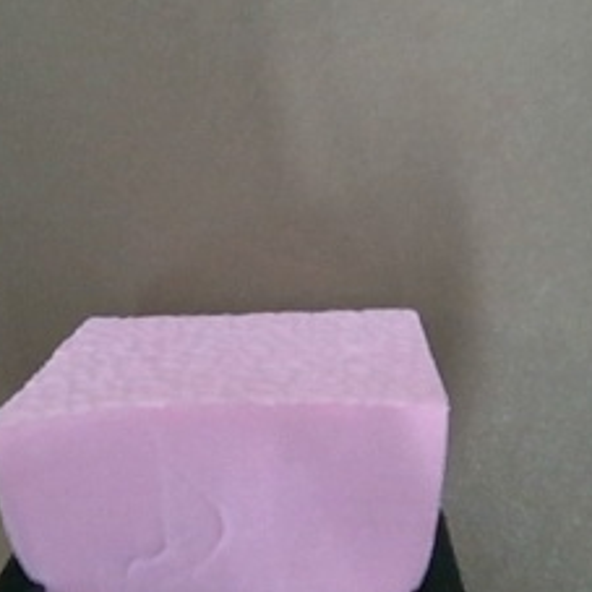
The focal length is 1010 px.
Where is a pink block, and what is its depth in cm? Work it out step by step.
Pixel: (217, 483)
Endpoints: (29, 569), (423, 569)
Apparent span = 423 - 29 = 394 px
Real span ~ 5.2 cm
Distance from the camera = focal length * real span / apparent span = 1010 * 5.2 / 394 = 13.3 cm
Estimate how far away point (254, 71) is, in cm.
18.7
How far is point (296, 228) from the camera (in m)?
0.19
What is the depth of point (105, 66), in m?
0.19
